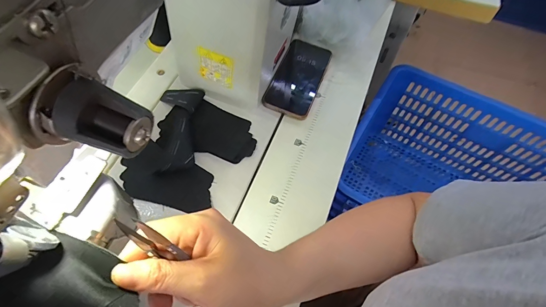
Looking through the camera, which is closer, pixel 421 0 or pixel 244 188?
pixel 244 188

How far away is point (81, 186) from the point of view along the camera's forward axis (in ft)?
0.683

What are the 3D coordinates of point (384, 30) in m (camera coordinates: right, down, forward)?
(0.213, -0.234, 0.577)

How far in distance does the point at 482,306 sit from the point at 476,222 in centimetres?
8.7

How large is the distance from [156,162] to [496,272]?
0.369 metres

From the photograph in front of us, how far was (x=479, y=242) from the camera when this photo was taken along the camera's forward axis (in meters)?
0.240

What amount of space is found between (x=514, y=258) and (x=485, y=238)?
1.38 inches

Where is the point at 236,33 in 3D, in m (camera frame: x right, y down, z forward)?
(-0.043, -0.138, 0.349)

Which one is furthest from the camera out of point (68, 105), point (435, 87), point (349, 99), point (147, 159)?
point (435, 87)

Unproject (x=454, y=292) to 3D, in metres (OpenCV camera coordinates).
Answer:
(0.120, 0.092, 0.201)

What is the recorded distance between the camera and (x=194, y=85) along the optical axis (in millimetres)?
467

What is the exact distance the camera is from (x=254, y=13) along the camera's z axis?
1.061ft

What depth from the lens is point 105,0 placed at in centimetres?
10.2

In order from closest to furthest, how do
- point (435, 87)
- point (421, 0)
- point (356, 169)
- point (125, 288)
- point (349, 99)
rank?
point (125, 288), point (349, 99), point (421, 0), point (435, 87), point (356, 169)

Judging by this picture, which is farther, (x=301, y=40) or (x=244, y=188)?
(x=301, y=40)

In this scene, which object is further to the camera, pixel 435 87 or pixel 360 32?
pixel 435 87

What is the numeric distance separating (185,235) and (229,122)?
271 mm

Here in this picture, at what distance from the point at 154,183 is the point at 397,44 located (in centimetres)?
94.5

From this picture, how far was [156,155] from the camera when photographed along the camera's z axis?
40.4 centimetres

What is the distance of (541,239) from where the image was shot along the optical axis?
19.5cm

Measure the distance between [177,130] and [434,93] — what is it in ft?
2.257

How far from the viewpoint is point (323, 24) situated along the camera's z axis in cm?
53.6

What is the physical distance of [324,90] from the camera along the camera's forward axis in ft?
1.678
